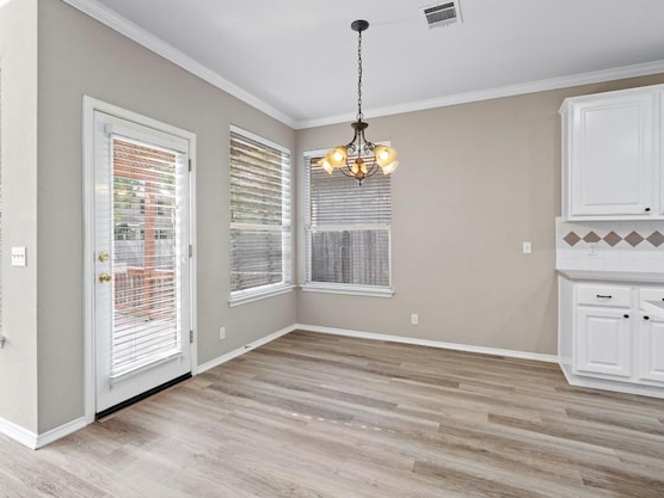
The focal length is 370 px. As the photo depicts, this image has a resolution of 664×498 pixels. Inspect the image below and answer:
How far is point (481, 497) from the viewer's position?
186cm

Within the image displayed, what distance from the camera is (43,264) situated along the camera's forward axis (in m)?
2.20

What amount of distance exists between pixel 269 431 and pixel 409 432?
93cm

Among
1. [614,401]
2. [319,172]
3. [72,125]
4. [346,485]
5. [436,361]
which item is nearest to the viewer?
[346,485]

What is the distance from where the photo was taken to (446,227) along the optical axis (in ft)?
13.9

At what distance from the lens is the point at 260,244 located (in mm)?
4396

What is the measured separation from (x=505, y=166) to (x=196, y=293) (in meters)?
3.43

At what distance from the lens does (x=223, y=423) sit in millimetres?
2545

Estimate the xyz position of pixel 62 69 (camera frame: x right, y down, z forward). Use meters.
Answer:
(-1.72, -1.14, 2.29)

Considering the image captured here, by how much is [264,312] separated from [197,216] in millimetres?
1544

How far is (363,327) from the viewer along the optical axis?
4.69 meters

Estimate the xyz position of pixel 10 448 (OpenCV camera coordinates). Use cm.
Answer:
(-197, 122, 219)

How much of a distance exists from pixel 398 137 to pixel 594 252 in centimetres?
237

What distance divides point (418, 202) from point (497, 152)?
979 mm

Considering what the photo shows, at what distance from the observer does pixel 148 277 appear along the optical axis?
2908 millimetres

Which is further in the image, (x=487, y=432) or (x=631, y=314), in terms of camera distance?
(x=631, y=314)

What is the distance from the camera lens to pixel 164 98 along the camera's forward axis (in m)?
3.02

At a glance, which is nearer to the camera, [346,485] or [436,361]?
[346,485]

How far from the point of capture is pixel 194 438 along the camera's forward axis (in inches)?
92.3

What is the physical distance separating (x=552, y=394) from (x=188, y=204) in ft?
11.4

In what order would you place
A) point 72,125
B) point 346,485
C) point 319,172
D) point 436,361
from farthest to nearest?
point 319,172 > point 436,361 > point 72,125 > point 346,485

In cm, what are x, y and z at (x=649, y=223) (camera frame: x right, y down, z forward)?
(293, -23, 347)
